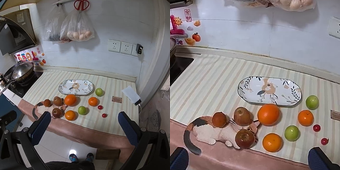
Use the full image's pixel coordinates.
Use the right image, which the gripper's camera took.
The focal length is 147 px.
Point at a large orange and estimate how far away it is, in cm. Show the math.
Location: (268, 114)
Endpoints: (261, 123), (277, 106)
Span in the image = √((277 - 261)² + (123 - 106)²) = 23 px
Physical span ≈ 8.5 cm
Distance = focal length × physical span / span in the image = 147 × 8.5 / 23 = 54.3 cm
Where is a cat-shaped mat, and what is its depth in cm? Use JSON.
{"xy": [211, 133], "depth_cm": 52.6}
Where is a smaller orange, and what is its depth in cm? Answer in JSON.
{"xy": [305, 117], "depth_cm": 51.7}
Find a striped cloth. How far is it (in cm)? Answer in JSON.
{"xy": [208, 81], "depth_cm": 69.8}
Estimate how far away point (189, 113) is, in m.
0.58
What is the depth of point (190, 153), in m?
0.49
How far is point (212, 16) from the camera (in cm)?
64.6
